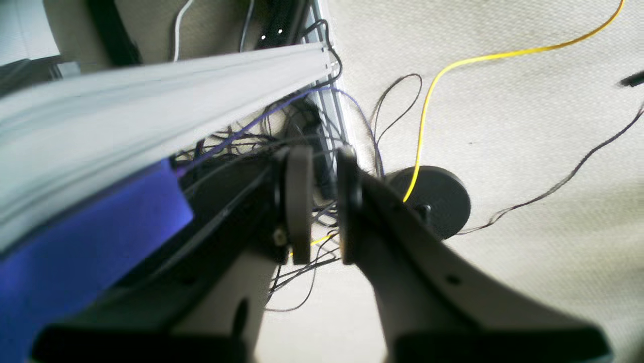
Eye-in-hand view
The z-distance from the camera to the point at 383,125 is 0.644 meters.
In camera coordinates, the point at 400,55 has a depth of 0.572 meters.
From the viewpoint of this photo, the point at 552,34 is 0.488 meters away.
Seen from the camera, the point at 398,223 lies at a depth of 0.075 meters.
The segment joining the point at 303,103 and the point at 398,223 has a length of 0.570 meters.
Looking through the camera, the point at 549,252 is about 0.667 meters away.
